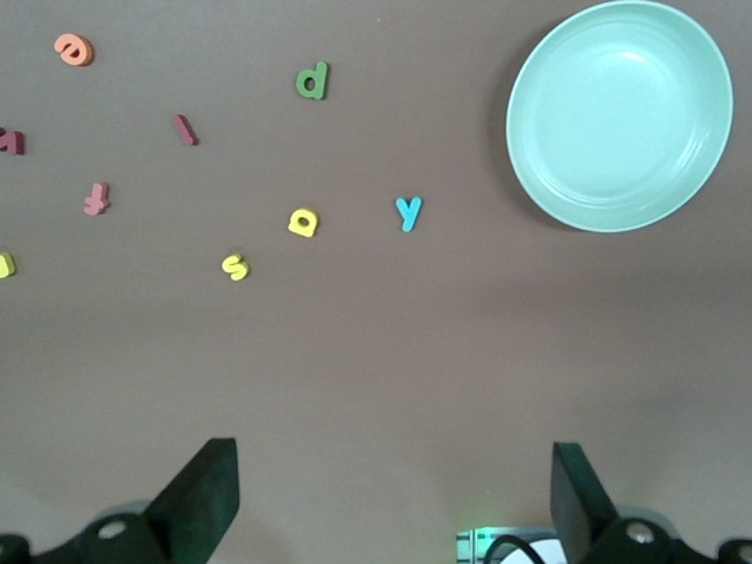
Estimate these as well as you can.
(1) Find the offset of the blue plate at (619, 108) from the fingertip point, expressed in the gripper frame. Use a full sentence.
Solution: The hand-frame displacement from the fingertips to the blue plate is 18.2 centimeters right, 15.8 centimeters up and 33.9 centimeters forward.
